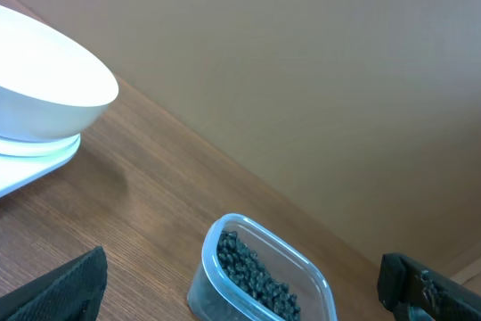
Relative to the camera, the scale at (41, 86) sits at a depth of 13.3 inches.
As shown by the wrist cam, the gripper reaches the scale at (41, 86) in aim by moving up.
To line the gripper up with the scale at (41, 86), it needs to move 9.6 inches to the left.
